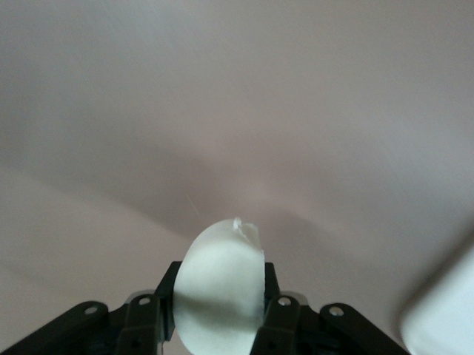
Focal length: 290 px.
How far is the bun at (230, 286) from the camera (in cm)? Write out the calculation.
Actual size ≈ 4.2 cm
Opposite edges: (174, 286), (264, 286)
Apparent size = 264 - 174 = 90 px
Depth = focal length * actual size / apparent size = 290 * 4.2 / 90 = 13.5 cm
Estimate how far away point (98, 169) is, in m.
0.22
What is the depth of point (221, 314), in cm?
12.7
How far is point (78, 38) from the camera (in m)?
0.20
